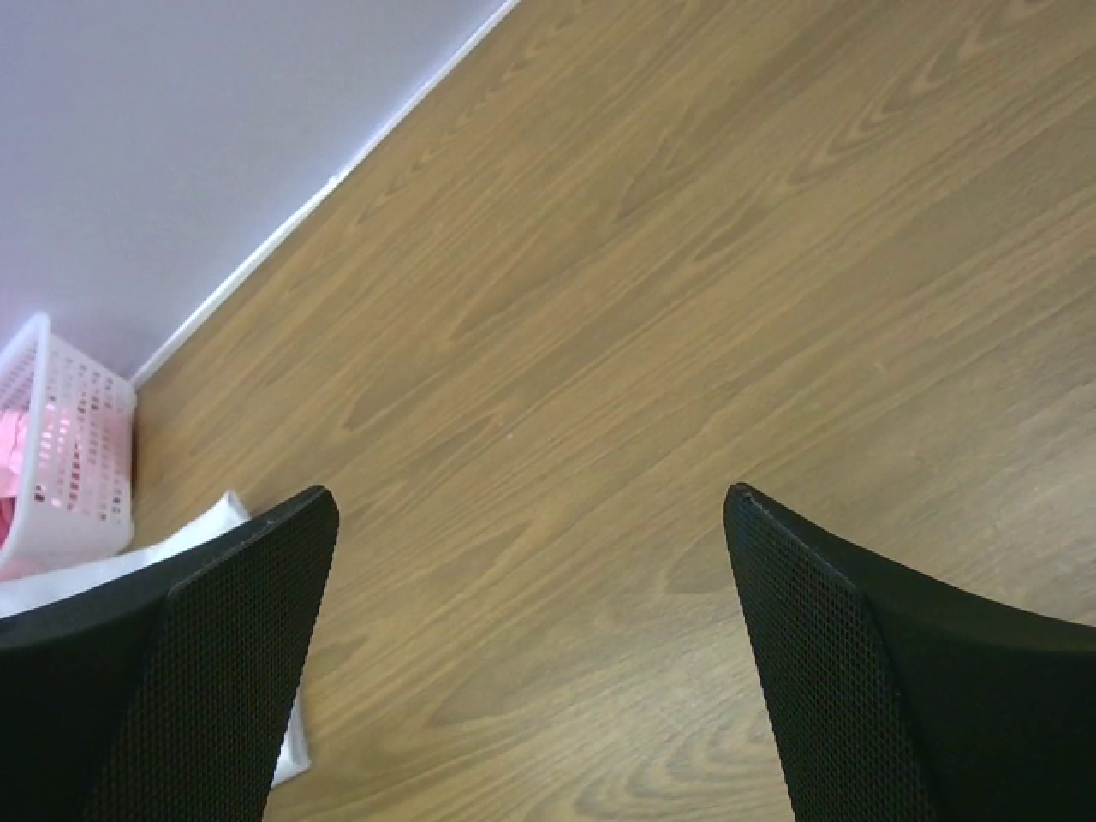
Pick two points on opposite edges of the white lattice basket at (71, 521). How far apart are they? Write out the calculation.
True size ≈ 20.9 cm
Opposite edges: (67, 345), (67, 565)
Size in pixels = 565 - 345 = 220 px
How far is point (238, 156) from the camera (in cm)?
56.9
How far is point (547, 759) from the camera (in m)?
0.32
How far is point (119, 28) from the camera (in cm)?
46.6
